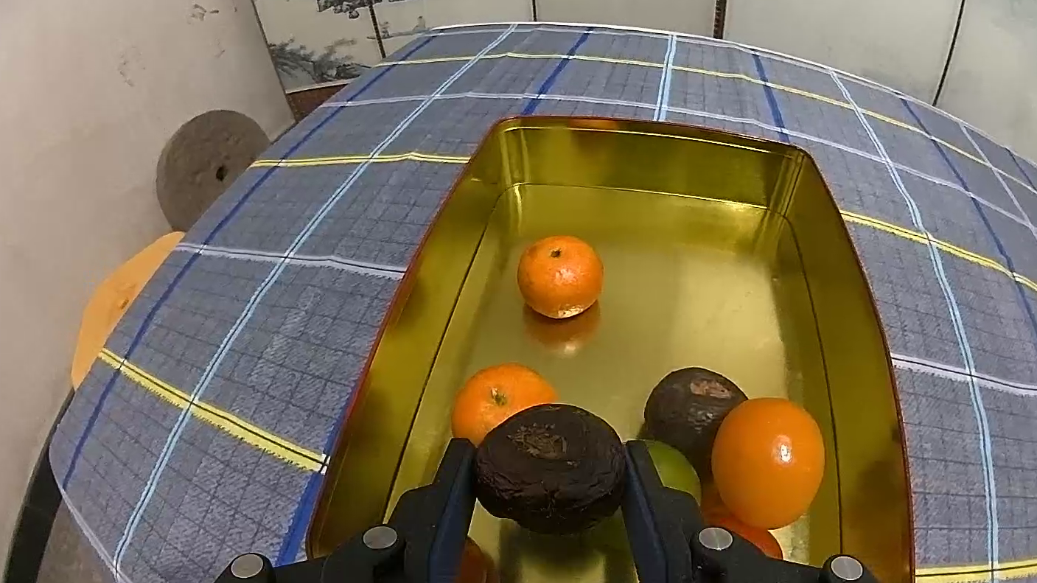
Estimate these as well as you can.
Prompt: If this photo were rotated a quarter turn anticlockwise, which part would the smooth round orange at 769,452 end up in, bottom or top?
[A] top
[B] bottom
Response: [A]

Prompt: Would a small pan to the right move the toffee tin at 861,306 closer to the edge of the picture?
[A] yes
[B] no
Response: [B]

Prompt: With focus locked on the mandarin at 560,277, does the smooth round orange at 769,452 sit in front of the focus or behind the focus?
[A] behind the focus
[B] in front of the focus
Response: [B]

Prompt: Towing the smooth round orange at 769,452 and the mandarin at 560,277 away from the lens together, is the mandarin at 560,277 the trailing one?
[A] yes
[B] no
Response: [B]

Prompt: If you traced a finger across the picture starting from its right side, would it hit the shrivelled dark-brown fruit at 551,476 after the smooth round orange at 769,452?
[A] yes
[B] no
Response: [A]

